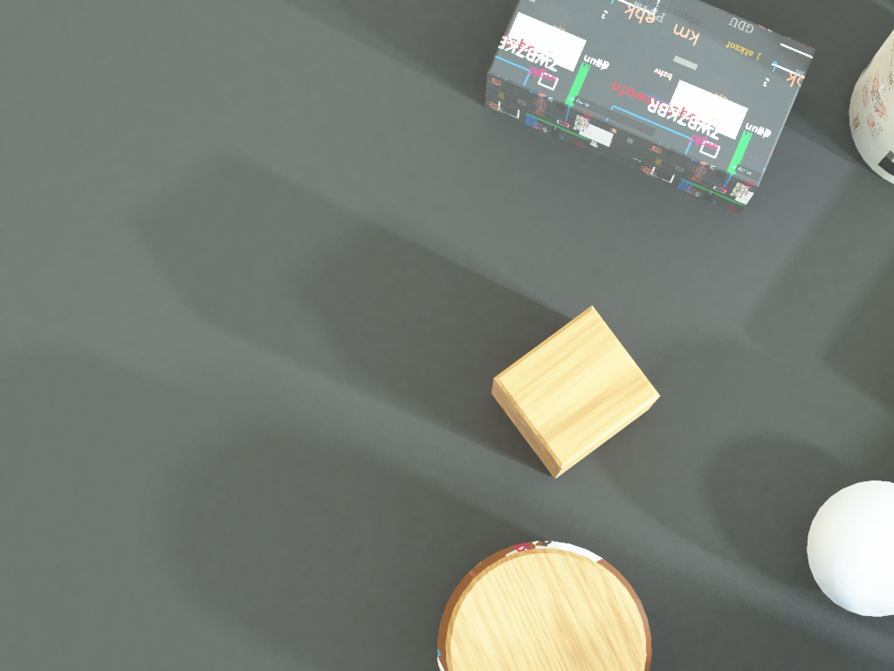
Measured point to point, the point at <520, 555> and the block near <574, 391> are 7 centimetres apart.
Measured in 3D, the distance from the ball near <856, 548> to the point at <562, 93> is 22 centimetres.
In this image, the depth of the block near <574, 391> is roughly 111 centimetres.
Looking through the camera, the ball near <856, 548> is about 112 centimetres away.
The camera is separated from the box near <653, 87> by 112 centimetres.
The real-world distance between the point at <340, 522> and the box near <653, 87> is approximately 23 centimetres.
